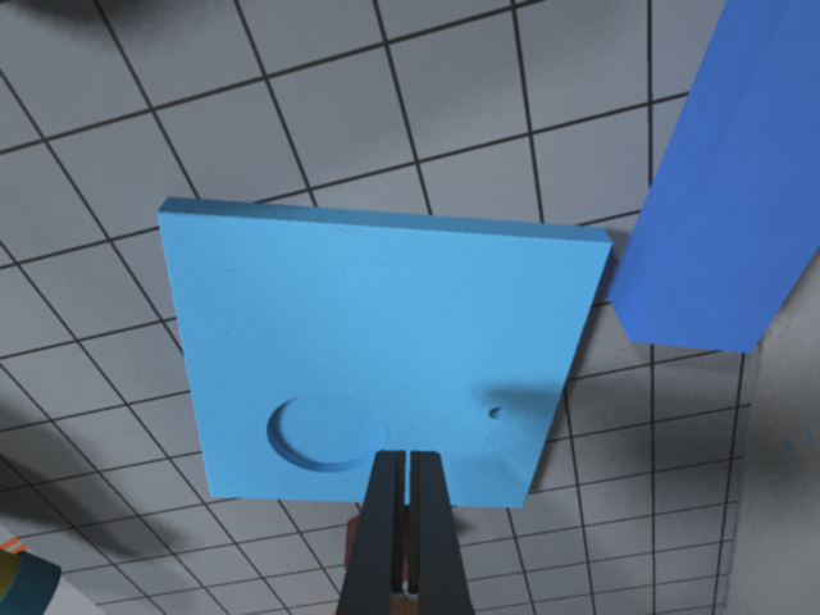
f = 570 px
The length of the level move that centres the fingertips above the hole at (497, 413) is 1.2 inches.
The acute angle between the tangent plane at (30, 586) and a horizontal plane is 89 degrees.
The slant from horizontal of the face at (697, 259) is 0 degrees.
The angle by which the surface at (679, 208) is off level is 90 degrees.
